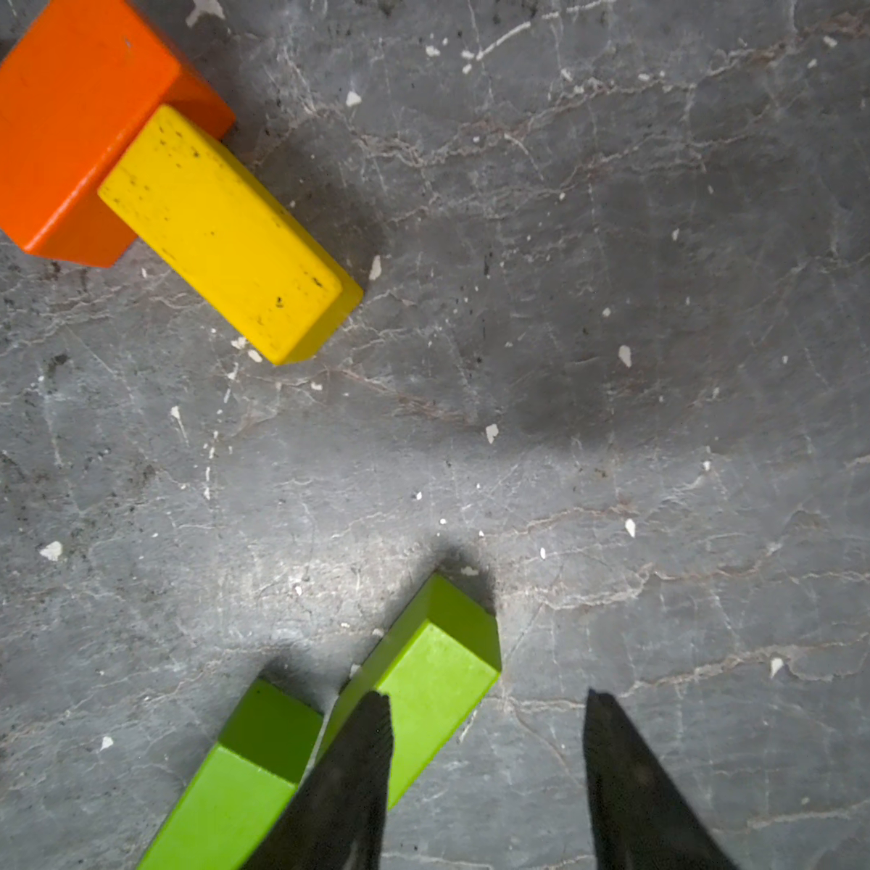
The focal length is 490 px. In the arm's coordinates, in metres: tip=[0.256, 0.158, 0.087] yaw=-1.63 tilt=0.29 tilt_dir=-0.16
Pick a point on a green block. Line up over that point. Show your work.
Green block: at (435, 663)
Spot straight below the gripper: (494, 548)
Gap right in the image ≈ -0.018 m
Gap up in the image ≈ -0.022 m
Image right, in the arm's axes = (cos(yaw), sin(yaw)) = (cos(-1.63), sin(-1.63)) = (-0.059, -0.998)
Image up, in the arm's axes = (-sin(yaw), cos(yaw)) = (0.998, -0.059)
Move = gap right · image right + gap up · image up = -0.018 · (-0.059, -0.998) + (-0.022) · (0.998, -0.059) = (-0.021, 0.019) m
Goal = tip + move = (0.256, 0.158) + (-0.021, 0.019) = (0.235, 0.177) m
Distance to move = √((-0.021)² + 0.019²) = 0.028 m
Lined up already (within 0.02 m)? 0.028 ≥ 0.02, so no
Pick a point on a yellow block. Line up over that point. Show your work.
Yellow block: at (178, 188)
Spot straight below the gripper: (494, 548)
Gap right in the image ≈ -0.080 m
Gap up in the image ≈ 0.101 m
Image right, in the arm's axes = (cos(yaw), sin(yaw)) = (cos(-1.63), sin(-1.63)) = (-0.059, -0.998)
Image up, in the arm's axes = (-sin(yaw), cos(yaw)) = (0.998, -0.059)
Move = gap right · image right + gap up · image up = -0.080 · (-0.059, -0.998) + 0.101 · (0.998, -0.059) = (0.106, 0.074) m
Goal = tip + move = (0.256, 0.158) + (0.106, 0.074) = (0.362, 0.232) m
Distance to move = √(0.106² + 0.074²) = 0.129 m
Lined up already (within 0.02 m)? 0.129 ≥ 0.02, so no
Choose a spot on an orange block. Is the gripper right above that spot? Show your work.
Orange block: at (92, 70)
Spot straight below the gripper: (494, 548)
Gap right in the image ≈ -0.097 m
Gap up in the image ≈ 0.126 m
Image right, in the arm's axes = (cos(yaw), sin(yaw)) = (cos(-1.63), sin(-1.63)) = (-0.059, -0.998)
Image up, in the arm's axes = (-sin(yaw), cos(yaw)) = (0.998, -0.059)
Move = gap right · image right + gap up · image up = -0.097 · (-0.059, -0.998) + 0.126 · (0.998, -0.059) = (0.131, 0.089) m
Goal = tip + move = (0.256, 0.158) + (0.131, 0.089) = (0.387, 0.247) m
Distance to move = √(0.131² + 0.089²) = 0.158 m
Lined up (within 0.02 m)? 0.158 ≥ 0.02, so no
